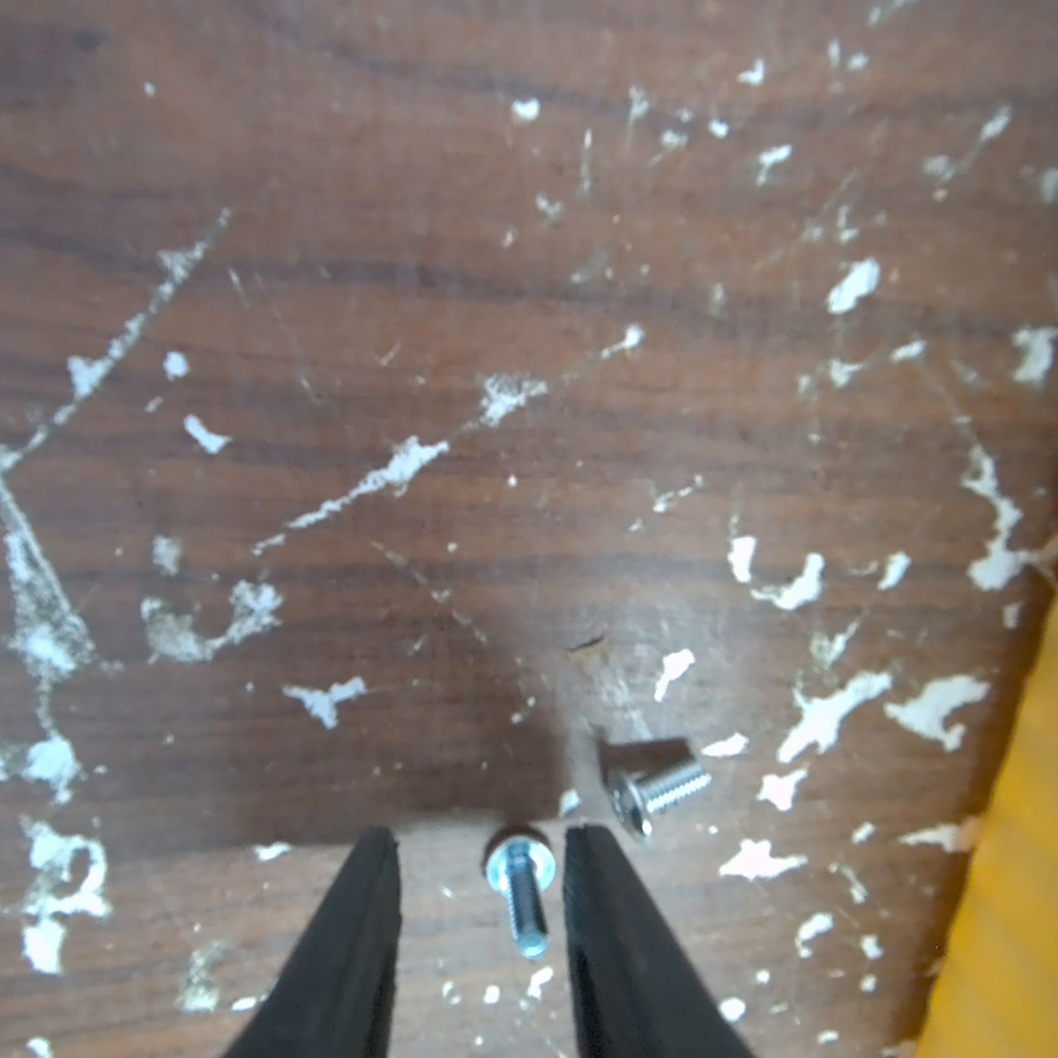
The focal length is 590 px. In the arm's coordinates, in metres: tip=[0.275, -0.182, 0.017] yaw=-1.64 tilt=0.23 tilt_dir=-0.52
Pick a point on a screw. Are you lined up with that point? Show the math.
Screw: at (517, 861)
Where the gripper would land: (469, 819)
Error right in the image ≈ 0.008 m
Error up in the image ≈ -0.005 m
Image right, in the arm's axes = (cos(yaw), sin(yaw)) = (cos(-1.64), sin(-1.64)) = (-0.069, -0.998)
Image up, in the arm's axes = (-sin(yaw), cos(yaw)) = (0.998, -0.069)
Move = error right * image right + error up * image up = 0.008 * (-0.069, -0.998) + (-0.005) * (0.998, -0.069) = (-0.006, -0.008) m
Target = tip + move = (0.275, -0.182) + (-0.006, -0.008) = (0.269, -0.190) m
Distance to move = sqrt((-0.006)^2 + (-0.008)^2) = 0.010 m
Lined up (within 0.02 m)? 0.010 < 0.02, so yes
